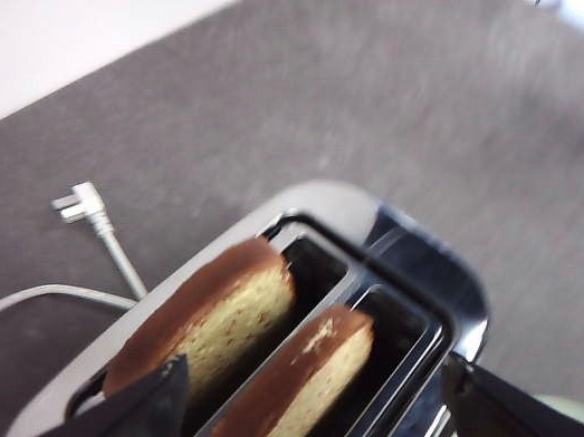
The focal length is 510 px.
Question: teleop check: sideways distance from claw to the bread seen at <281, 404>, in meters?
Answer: 0.014 left

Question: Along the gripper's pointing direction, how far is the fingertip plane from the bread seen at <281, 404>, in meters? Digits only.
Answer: 0.054

